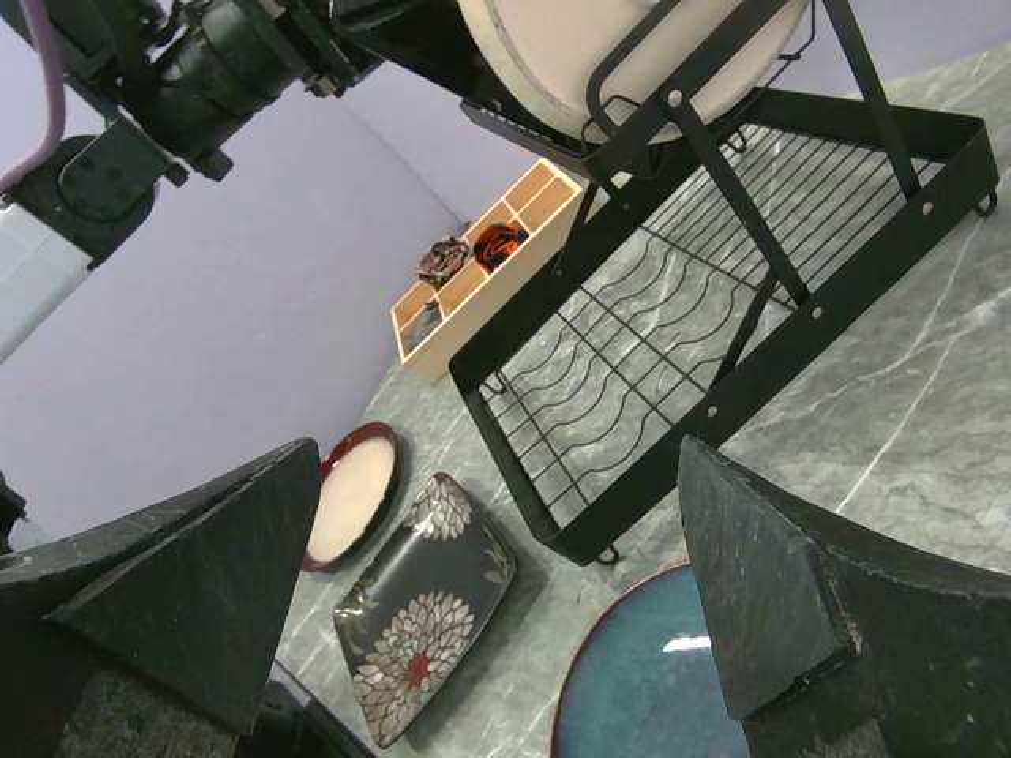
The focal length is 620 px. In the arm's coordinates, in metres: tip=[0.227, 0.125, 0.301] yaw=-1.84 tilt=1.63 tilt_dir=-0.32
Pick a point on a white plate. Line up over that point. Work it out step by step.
White plate: pixel (542, 46)
Spot straight below the gripper: (902, 728)
Offset right in the picture ≈ 0.023 m (measured parallel to the ground, though from here the point appears left of the landing spot)
Offset up in the picture ≈ 0.226 m
Picture right, in the arm's axes = (cos(yaw), sin(yaw)) = (cos(-1.84), sin(-1.84)) = (-0.266, -0.964)
Picture up, in the arm's axes = (-sin(yaw), cos(yaw)) = (0.964, -0.266)
Move = offset right * picture right + offset up * picture up = 0.023 * (-0.266, -0.964) + 0.226 * (0.964, -0.266) = (0.212, -0.082) m
New position = tip + move = (0.227, 0.125) + (0.212, -0.082) = (0.439, 0.043) m
Length of the move = sqrt(0.212^2 + (-0.082)^2) = 0.227 m
Already lined up (within 0.02 m)? 0.227 >= 0.02, so no
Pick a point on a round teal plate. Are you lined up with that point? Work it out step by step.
Round teal plate: pixel (640, 694)
Spot straight below the gripper: (902, 728)
Offset right in the picture ≈ -0.138 m
Offset up in the picture ≈ 0.039 m
Picture right, in the arm's axes = (cos(yaw), sin(yaw)) = (cos(-1.84), sin(-1.84)) = (-0.266, -0.964)
Picture up, in the arm's axes = (-sin(yaw), cos(yaw)) = (0.964, -0.266)
Move = offset right * picture right + offset up * picture up = -0.138 * (-0.266, -0.964) + 0.039 * (0.964, -0.266) = (0.074, 0.123) m
New position = tip + move = (0.227, 0.125) + (0.074, 0.123) = (0.301, 0.248) m
Length of the move = sqrt(0.074^2 + 0.123^2) = 0.144 m
Lined up (within 0.02 m)? 0.144 >= 0.02, so no
